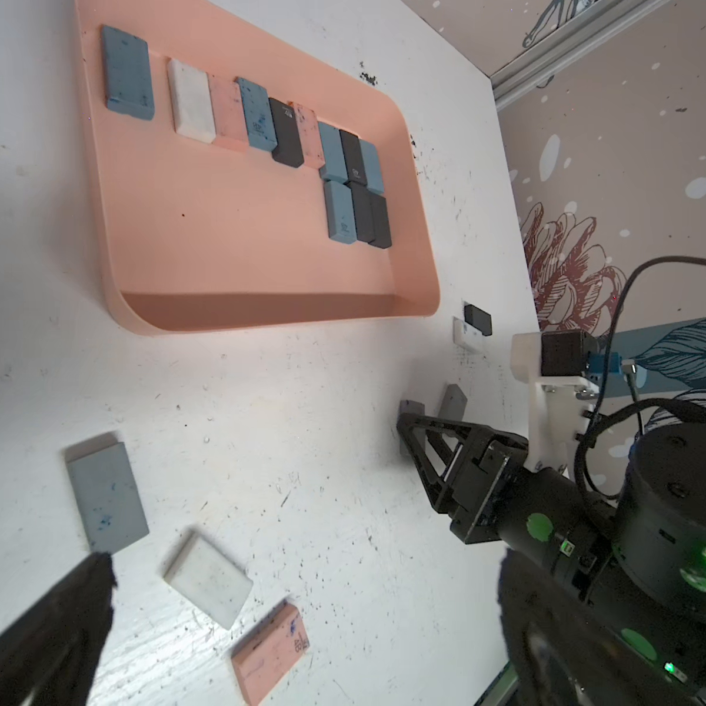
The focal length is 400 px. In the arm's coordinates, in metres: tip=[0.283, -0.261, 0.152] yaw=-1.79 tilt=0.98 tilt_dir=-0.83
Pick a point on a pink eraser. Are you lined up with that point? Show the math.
Pink eraser: at (268, 651)
Spot straight below the gripper: (127, 519)
Offset right in the picture ≈ 0.086 m
Offset up in the picture ≈ -0.071 m
Picture right, in the arm's axes = (cos(yaw), sin(yaw)) = (cos(-1.79), sin(-1.79)) = (-0.217, -0.976)
Picture up, in the arm's axes = (-sin(yaw), cos(yaw)) = (0.976, -0.217)
Move = offset right × picture right + offset up × picture up = 0.086 × (-0.217, -0.976) + (-0.071) × (0.976, -0.217) = (-0.088, -0.069) m
Goal = tip + move = (0.283, -0.261) + (-0.088, -0.069) = (0.195, -0.330) m
Distance to move = √((-0.088)² + (-0.069)²) = 0.112 m
Lined up (within 0.02 m)? 0.112 ≥ 0.02, so no
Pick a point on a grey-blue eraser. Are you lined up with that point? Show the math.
Grey-blue eraser: at (107, 495)
Spot straight below the gripper: (127, 519)
Offset right in the picture ≈ -0.010 m
Offset up in the picture ≈ 0.011 m
Picture right, in the arm's axes = (cos(yaw), sin(yaw)) = (cos(-1.79), sin(-1.79)) = (-0.217, -0.976)
Picture up, in the arm's axes = (-sin(yaw), cos(yaw)) = (0.976, -0.217)
Move = offset right × picture right + offset up × picture up = -0.010 × (-0.217, -0.976) + 0.011 × (0.976, -0.217) = (0.013, 0.007) m
Goal = tip + move = (0.283, -0.261) + (0.013, 0.007) = (0.296, -0.254) m
Distance to move = √(0.013² + 0.007²) = 0.015 m
Lined up (within 0.02 m)? 0.015 < 0.02, so yes
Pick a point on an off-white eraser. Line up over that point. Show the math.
Off-white eraser: at (209, 578)
Spot straight below the gripper: (127, 519)
Offset right in the picture ≈ 0.046 m
Offset up in the picture ≈ -0.030 m
Picture right, in the arm's axes = (cos(yaw), sin(yaw)) = (cos(-1.79), sin(-1.79)) = (-0.217, -0.976)
Picture up, in the arm's axes = (-sin(yaw), cos(yaw)) = (0.976, -0.217)
Move = offset right × picture right + offset up × picture up = 0.046 × (-0.217, -0.976) + (-0.030) × (0.976, -0.217) = (-0.039, -0.038) m
Goal = tip + move = (0.283, -0.261) + (-0.039, -0.038) = (0.244, -0.299) m
Distance to move = √((-0.039)² + (-0.038)²) = 0.054 m
Lined up already (within 0.02 m)? 0.054 ≥ 0.02, so no
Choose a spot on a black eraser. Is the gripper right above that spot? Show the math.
Black eraser: at (476, 320)
Spot straight below the gripper: (127, 519)
Offset right in the picture ≈ 0.359 m
Offset up in the picture ≈ 0.172 m
Picture right, in the arm's axes = (cos(yaw), sin(yaw)) = (cos(-1.79), sin(-1.79)) = (-0.217, -0.976)
Picture up, in the arm's axes = (-sin(yaw), cos(yaw)) = (0.976, -0.217)
Move = offset right × picture right + offset up × picture up = 0.359 × (-0.217, -0.976) + 0.172 × (0.976, -0.217) = (0.090, -0.388) m
Goal = tip + move = (0.283, -0.261) + (0.090, -0.388) = (0.373, -0.649) m
Distance to move = √(0.090² + (-0.388)²) = 0.398 m
Lined up (within 0.02 m)? 0.398 ≥ 0.02, so no
